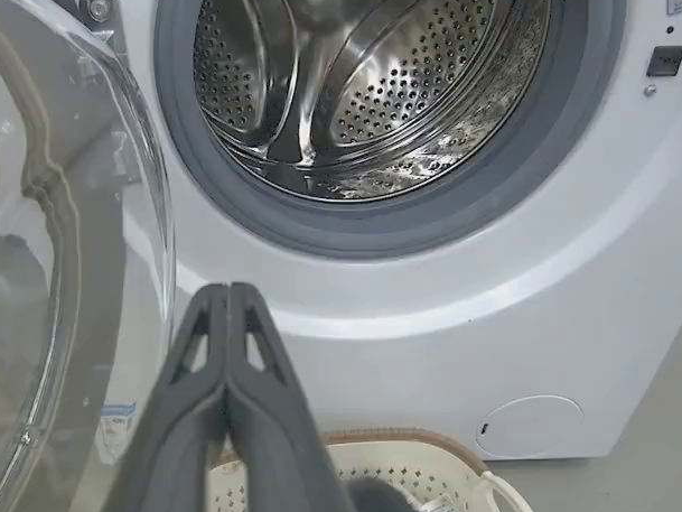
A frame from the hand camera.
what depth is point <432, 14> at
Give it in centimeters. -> 75.8 centimeters
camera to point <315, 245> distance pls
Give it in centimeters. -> 50.3 centimeters
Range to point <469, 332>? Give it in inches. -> 21.8 inches
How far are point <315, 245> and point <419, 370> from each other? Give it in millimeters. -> 178 millimeters
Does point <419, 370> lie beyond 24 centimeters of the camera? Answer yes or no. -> yes
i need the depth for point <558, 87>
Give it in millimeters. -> 464 millimeters
